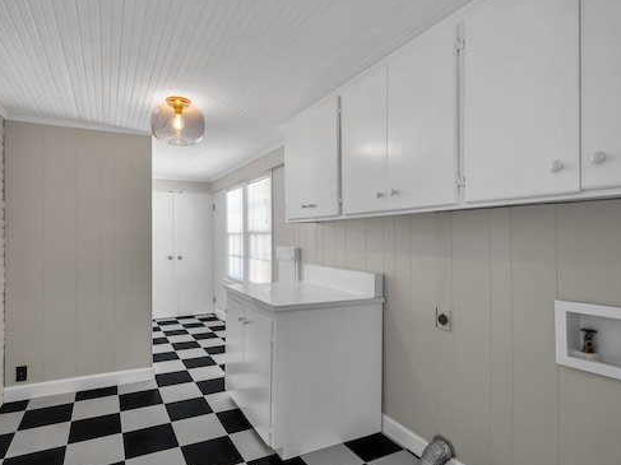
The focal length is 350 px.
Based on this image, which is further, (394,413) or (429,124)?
(394,413)

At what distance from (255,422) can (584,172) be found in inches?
81.5

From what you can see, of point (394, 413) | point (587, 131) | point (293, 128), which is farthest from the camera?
point (293, 128)

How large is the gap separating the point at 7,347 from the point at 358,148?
3.03 m

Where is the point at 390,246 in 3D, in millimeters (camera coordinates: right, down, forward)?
(499, 91, 2315)

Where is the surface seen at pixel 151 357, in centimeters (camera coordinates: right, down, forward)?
(-145, 113, 308)

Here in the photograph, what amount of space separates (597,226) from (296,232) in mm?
2301

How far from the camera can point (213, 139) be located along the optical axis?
339 centimetres

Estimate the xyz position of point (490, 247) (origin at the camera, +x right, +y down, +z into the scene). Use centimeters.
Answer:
(85, 7, 177)

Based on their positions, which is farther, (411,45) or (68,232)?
(68,232)

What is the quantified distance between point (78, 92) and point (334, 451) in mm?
2807

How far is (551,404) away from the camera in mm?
1549

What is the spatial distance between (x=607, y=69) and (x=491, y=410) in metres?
1.47

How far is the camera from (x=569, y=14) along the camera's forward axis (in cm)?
120

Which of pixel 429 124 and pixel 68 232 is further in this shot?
pixel 68 232

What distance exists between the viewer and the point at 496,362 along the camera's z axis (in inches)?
68.8

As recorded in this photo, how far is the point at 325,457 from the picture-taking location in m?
2.04

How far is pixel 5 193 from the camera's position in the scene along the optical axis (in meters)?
2.56

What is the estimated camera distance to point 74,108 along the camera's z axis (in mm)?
2527

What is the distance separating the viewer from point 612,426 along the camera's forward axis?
4.53ft

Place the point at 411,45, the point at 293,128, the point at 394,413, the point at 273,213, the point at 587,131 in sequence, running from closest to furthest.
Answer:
1. the point at 587,131
2. the point at 411,45
3. the point at 394,413
4. the point at 293,128
5. the point at 273,213

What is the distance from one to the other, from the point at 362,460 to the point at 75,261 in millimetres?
2622

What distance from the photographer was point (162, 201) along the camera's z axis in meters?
5.23
